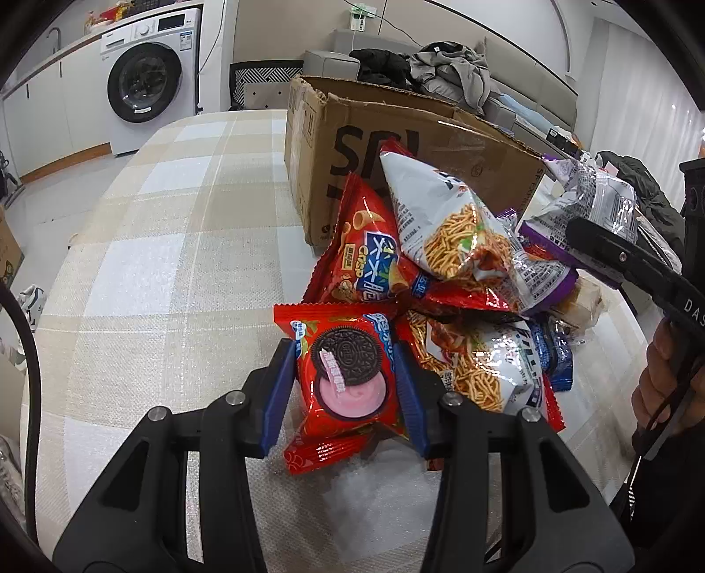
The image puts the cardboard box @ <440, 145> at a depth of 0.177 m.
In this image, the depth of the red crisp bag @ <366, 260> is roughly 0.167 m.
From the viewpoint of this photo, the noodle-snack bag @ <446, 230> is 0.139 m away.
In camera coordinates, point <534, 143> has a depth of 1.446 m.
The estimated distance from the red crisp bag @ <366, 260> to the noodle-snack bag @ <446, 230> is 0.052 m.
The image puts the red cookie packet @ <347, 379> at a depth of 0.101 m.
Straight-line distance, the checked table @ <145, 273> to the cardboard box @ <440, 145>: 0.269 m.
